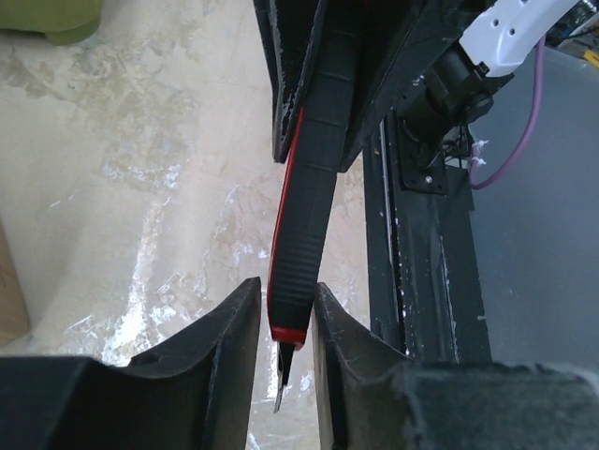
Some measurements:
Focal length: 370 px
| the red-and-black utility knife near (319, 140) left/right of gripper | right |
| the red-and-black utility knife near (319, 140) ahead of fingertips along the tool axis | 2.6 centimetres |
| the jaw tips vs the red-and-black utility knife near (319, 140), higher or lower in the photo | lower |
